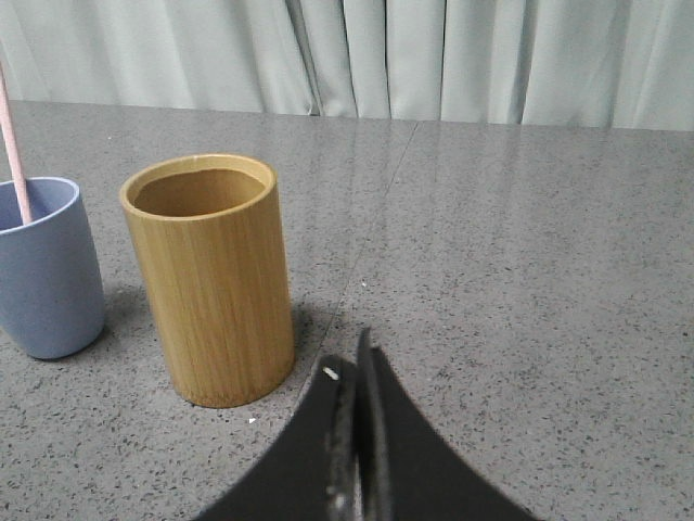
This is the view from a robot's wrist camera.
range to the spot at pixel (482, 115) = 739 mm
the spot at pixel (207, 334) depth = 291 mm
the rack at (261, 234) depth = not in frame
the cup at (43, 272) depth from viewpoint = 324 mm
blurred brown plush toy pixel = not found
